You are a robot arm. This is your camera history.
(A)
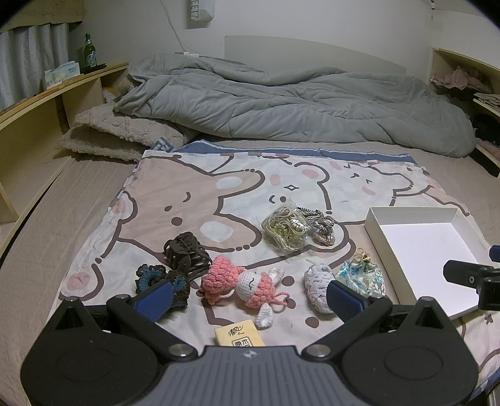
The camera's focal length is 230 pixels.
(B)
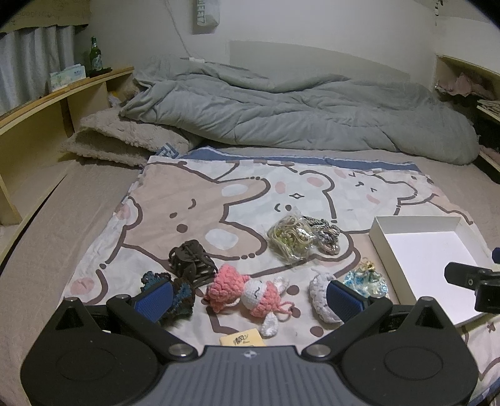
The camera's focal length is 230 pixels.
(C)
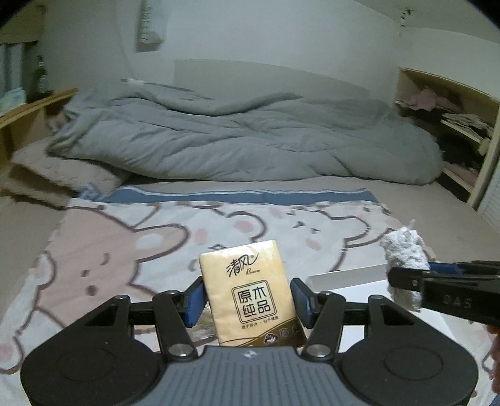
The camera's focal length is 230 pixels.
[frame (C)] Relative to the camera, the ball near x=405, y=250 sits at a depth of 6.8 in.
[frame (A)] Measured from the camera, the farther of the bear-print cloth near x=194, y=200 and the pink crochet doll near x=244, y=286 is the bear-print cloth.
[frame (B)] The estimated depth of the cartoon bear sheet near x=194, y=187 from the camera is 23.3 in.
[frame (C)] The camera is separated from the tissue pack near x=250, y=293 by 5.0 in.
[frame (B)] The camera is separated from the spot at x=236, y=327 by 12.5 in.
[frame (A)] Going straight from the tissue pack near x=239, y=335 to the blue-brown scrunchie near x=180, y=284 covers 4.7 in.
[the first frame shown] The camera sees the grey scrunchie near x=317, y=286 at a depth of 12.8 in.
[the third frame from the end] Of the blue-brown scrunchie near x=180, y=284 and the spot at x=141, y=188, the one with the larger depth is the spot at x=141, y=188.
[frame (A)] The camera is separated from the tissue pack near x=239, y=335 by 10.9 in.
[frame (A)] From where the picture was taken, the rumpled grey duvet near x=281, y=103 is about 33.0 in away.
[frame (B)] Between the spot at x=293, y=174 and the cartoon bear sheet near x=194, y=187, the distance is 10.8 in.
